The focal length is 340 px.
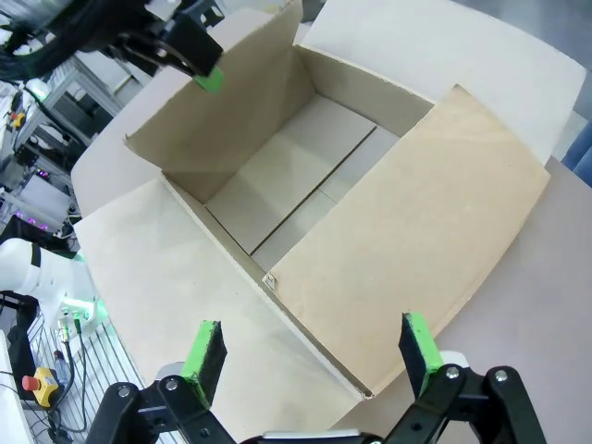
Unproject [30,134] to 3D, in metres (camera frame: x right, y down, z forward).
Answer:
(-1.486, -0.518, 1.366)

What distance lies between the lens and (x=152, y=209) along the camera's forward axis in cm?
35.8

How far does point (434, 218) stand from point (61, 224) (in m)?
2.297

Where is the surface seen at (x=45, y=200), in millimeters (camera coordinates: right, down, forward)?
(-1599, -179, 1679)

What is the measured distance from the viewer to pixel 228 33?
0.660 m

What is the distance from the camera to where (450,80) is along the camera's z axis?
0.293 metres

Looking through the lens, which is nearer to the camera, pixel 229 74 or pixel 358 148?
pixel 229 74

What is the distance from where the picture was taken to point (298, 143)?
0.457m

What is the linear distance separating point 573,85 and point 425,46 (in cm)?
16.2

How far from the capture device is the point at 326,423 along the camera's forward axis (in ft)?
0.722

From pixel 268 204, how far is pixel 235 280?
0.156m

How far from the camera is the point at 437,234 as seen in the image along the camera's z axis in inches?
9.31

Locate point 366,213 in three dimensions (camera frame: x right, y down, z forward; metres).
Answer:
(0.049, -0.012, 0.246)

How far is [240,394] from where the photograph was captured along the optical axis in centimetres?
23.9

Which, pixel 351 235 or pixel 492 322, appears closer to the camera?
pixel 351 235

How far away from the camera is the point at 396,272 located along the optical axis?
236 mm

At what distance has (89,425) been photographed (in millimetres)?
556

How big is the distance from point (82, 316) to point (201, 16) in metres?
1.972

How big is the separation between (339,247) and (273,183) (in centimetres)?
22.3

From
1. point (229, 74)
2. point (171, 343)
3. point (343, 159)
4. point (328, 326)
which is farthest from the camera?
point (343, 159)

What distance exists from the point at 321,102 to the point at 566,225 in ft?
1.225

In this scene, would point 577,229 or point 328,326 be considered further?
point 577,229

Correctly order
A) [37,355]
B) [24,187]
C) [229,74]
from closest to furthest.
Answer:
[229,74] < [37,355] < [24,187]
